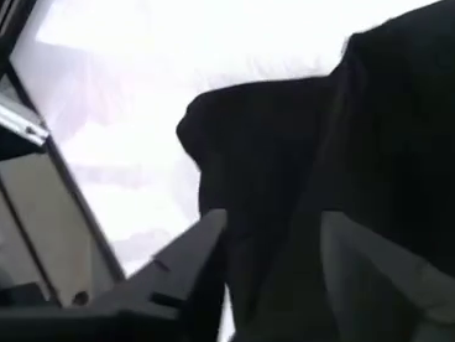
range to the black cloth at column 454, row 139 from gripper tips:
153mm
